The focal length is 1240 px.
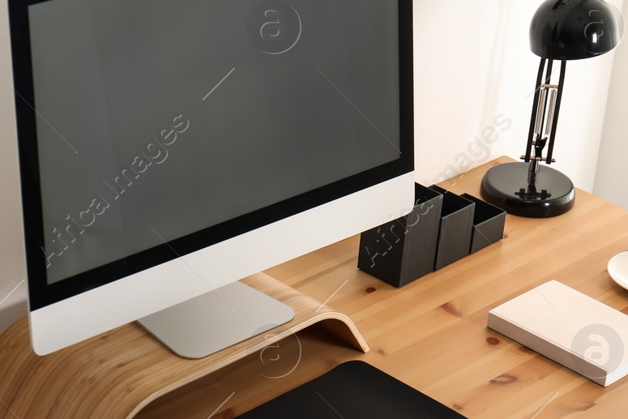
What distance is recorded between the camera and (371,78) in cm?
173

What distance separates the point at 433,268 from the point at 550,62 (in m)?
0.46

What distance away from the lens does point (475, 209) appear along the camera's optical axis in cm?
207

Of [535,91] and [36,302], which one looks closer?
[36,302]

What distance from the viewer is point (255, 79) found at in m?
1.58

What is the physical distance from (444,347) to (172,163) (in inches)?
20.6

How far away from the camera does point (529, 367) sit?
177cm

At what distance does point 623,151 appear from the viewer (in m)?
2.63

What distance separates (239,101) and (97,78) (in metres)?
0.21

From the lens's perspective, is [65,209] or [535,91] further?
[535,91]

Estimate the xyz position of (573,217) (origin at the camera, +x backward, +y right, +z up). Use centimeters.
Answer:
(-220, 47, -1)

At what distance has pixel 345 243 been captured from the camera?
208 centimetres

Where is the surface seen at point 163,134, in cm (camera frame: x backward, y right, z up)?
(-150, -18, 9)

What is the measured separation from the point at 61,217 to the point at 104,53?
19cm

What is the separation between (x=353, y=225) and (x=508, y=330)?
28cm

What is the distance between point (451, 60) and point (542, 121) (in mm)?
200

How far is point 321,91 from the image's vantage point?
166 centimetres

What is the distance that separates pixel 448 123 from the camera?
228 centimetres

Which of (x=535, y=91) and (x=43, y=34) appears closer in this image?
(x=43, y=34)

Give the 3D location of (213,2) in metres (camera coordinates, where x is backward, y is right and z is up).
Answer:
(-1.50, -0.12, 0.25)

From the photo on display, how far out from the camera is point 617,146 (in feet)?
8.64
